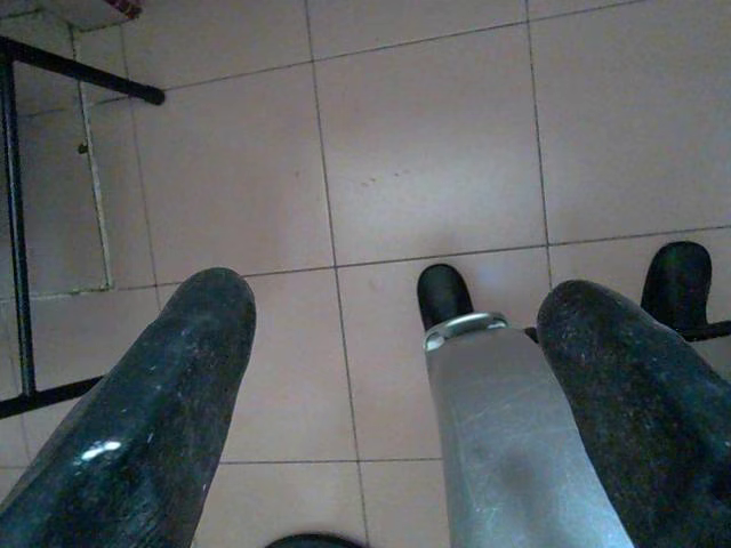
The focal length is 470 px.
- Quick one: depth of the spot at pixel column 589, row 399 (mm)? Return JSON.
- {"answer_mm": 81}
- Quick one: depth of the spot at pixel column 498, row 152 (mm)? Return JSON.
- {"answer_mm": 626}
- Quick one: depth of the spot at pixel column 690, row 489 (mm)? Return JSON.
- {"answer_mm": 60}
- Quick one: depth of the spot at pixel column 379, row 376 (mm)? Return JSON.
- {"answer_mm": 695}
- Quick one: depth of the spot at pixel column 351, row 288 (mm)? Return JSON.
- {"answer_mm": 687}
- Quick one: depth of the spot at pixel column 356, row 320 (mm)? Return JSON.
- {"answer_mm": 692}
